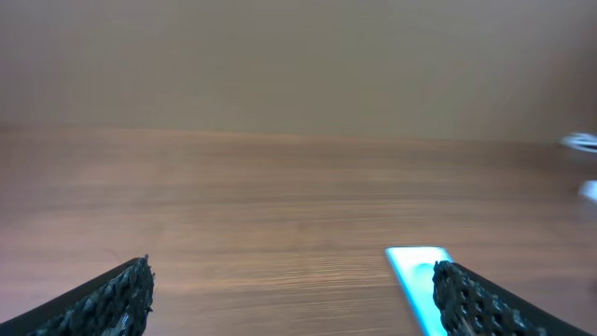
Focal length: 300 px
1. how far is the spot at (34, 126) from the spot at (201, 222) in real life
432 mm
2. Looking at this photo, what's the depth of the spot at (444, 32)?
581 mm
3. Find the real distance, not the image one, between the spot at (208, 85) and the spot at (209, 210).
277 mm
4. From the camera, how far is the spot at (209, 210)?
398 mm
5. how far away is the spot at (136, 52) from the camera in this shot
522 mm
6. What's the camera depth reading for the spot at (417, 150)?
635 mm
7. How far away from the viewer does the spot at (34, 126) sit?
552 mm
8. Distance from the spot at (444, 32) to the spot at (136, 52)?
572 mm
